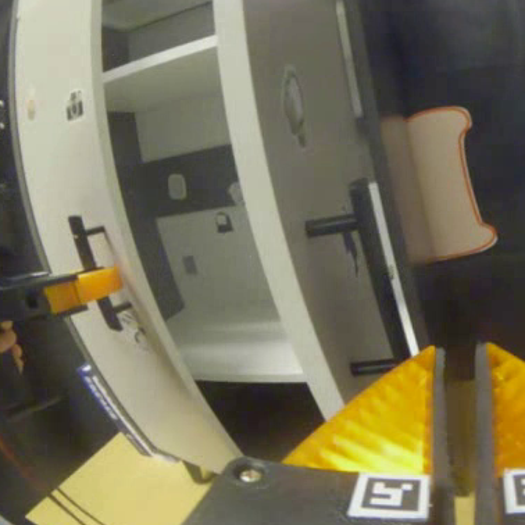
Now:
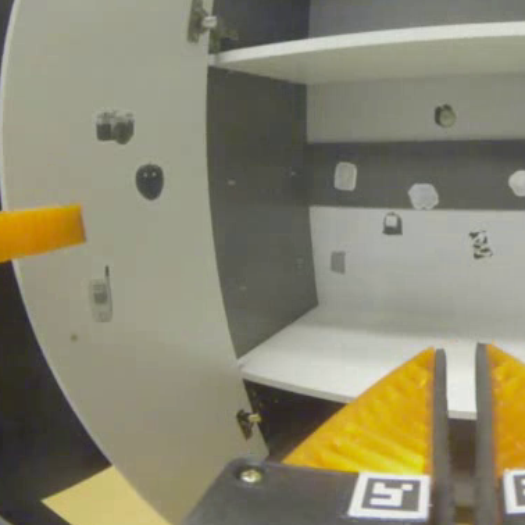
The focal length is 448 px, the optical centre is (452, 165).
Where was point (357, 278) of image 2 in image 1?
[209, 277]
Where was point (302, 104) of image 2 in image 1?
[134, 130]
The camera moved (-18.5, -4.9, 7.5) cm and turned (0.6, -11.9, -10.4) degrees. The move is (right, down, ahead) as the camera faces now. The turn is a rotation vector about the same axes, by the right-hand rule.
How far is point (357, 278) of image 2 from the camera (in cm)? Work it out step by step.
Match in image 1: (209, 277)
Lens distortion: too large to triangulate
Depth by eye: about 78.7 cm
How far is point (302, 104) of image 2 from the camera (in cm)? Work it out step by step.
Match in image 1: (134, 130)
Lens distortion: too large to triangulate
Depth by eye: about 75.8 cm
